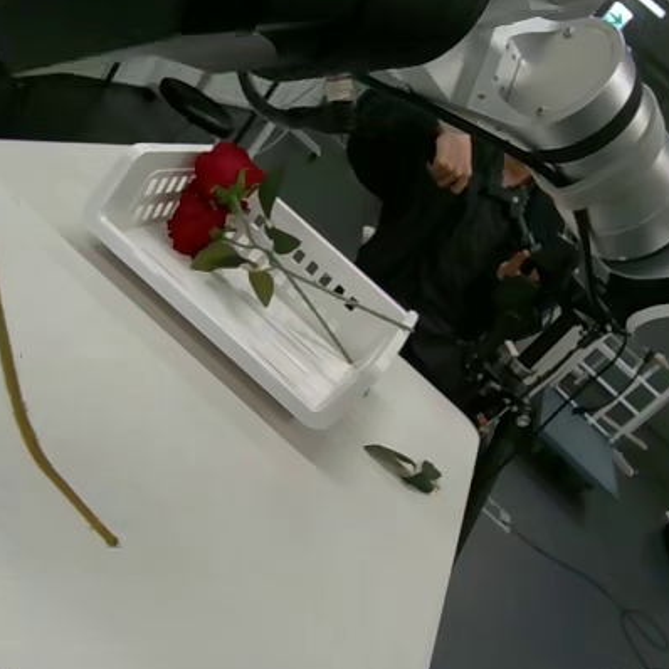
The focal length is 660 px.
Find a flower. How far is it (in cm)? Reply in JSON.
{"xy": [190, 226], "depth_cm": 82.8}
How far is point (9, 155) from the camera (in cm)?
77.9
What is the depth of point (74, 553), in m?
0.442
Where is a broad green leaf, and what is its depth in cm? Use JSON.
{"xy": [264, 284], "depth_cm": 87.8}
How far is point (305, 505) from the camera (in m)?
0.647
